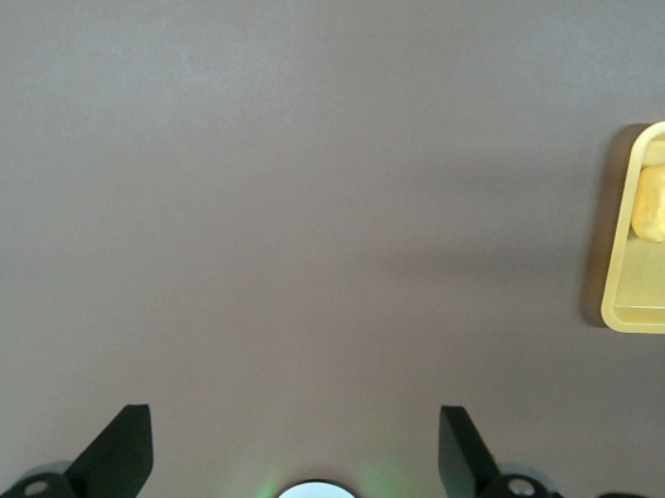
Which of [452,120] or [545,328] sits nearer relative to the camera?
[452,120]

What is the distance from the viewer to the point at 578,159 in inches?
22.71

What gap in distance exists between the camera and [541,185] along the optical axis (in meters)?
0.586

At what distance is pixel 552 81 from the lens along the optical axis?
556 millimetres

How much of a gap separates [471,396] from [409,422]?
9.2 centimetres

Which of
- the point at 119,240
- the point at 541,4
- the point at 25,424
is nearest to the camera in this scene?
the point at 541,4

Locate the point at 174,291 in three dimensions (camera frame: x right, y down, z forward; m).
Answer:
(-0.208, 0.057, 0.640)

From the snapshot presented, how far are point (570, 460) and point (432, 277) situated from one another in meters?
0.335

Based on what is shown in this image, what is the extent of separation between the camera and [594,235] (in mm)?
598

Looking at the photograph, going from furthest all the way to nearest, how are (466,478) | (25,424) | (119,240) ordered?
(25,424)
(119,240)
(466,478)

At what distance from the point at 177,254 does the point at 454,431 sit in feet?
1.800

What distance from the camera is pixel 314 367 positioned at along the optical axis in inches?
25.91

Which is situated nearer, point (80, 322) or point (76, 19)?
point (76, 19)

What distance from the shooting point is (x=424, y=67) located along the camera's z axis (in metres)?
0.558

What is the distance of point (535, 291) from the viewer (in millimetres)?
619

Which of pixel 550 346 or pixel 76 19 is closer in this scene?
pixel 76 19

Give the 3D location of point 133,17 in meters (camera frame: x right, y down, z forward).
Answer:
(-0.228, -0.266, 0.556)

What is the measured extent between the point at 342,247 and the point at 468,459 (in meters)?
0.500

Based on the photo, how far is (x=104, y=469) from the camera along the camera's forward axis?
11.9 cm

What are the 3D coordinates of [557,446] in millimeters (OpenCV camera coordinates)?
(310, 274, 672)

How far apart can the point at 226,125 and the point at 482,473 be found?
1.754 feet

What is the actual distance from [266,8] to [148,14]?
13.7cm

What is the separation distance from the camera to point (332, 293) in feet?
2.069
